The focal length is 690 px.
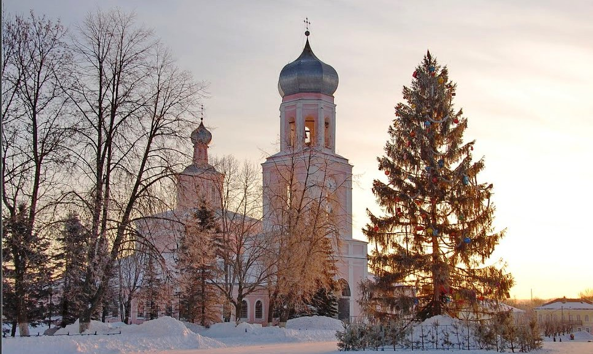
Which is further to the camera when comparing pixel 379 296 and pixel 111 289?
pixel 111 289

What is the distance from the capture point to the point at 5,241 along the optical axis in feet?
61.8

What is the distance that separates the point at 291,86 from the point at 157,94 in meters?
26.6

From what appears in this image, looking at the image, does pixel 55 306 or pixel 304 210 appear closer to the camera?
pixel 304 210

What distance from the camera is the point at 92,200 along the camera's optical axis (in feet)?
64.9

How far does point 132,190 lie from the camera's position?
20953 millimetres

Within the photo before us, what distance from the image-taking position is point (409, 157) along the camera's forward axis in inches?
881

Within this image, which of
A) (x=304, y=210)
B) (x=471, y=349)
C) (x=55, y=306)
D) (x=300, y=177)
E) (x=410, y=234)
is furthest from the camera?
(x=300, y=177)

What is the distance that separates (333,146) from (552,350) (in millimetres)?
30608

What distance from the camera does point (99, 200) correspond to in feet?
65.2

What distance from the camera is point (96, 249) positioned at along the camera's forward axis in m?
19.6

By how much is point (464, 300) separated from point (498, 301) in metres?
1.15

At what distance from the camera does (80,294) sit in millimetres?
21266

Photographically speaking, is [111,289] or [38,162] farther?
[111,289]

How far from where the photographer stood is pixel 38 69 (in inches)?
803

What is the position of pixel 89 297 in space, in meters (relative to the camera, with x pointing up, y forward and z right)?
(-3.82, 21.91, -6.52)

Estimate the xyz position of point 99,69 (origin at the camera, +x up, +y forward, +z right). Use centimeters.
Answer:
(334, 2145, -610)

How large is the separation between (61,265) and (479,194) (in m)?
13.4

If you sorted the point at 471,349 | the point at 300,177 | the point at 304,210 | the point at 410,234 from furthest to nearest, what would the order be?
1. the point at 300,177
2. the point at 304,210
3. the point at 410,234
4. the point at 471,349

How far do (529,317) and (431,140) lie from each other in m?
6.16

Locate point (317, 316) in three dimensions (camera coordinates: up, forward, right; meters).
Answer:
(-7.41, 36.91, 1.13)

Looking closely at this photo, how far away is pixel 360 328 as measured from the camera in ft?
62.0

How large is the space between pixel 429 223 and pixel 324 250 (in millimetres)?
10765
